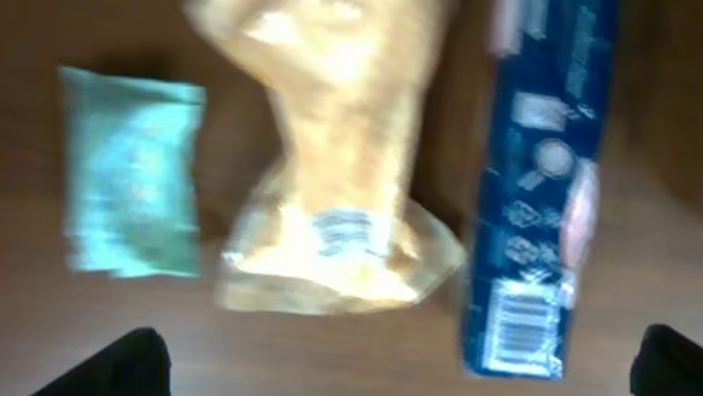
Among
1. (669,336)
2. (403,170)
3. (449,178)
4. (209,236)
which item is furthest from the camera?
(209,236)

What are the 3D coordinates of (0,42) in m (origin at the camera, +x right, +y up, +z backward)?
(-0.213, 0.096, -0.365)

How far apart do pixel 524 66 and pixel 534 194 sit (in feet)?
0.198

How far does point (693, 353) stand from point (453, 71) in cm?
26.6

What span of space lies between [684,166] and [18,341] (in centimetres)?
43.1

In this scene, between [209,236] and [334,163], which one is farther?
[209,236]

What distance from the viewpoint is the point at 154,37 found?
0.350 m

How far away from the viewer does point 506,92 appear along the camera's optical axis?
254 mm

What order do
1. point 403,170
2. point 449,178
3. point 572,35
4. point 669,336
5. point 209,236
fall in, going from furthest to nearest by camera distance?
point 209,236 → point 449,178 → point 403,170 → point 572,35 → point 669,336

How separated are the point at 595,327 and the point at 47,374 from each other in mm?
348

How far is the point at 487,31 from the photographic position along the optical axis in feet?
1.052

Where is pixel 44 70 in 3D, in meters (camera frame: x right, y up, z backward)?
(-0.187, 0.079, -0.363)

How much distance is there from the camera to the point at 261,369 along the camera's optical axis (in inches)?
14.57

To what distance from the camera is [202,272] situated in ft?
1.202

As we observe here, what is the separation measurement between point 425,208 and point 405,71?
0.086 metres

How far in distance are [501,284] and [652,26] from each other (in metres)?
0.181

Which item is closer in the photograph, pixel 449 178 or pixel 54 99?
pixel 449 178

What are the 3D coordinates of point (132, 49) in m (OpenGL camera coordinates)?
(-0.132, 0.091, -0.353)

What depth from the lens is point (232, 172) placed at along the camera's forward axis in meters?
0.354

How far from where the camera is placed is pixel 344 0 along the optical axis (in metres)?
0.300

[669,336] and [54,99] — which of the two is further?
[54,99]

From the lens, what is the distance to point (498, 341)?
0.271m

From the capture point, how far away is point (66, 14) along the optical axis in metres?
0.356
